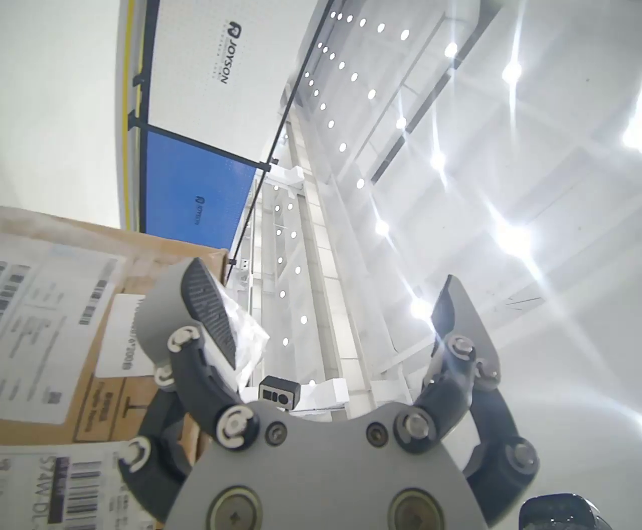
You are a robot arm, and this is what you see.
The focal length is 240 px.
Along the camera's viewing axis, pixel 494,52 is 4.2 m out.
Checking pixel 578,414 against pixel 529,200, the one with less depth is pixel 578,414.
The estimated depth of pixel 235,181 from the camera is 2.4 m.
In camera coordinates, pixel 524,390 has a depth of 3.4 m.
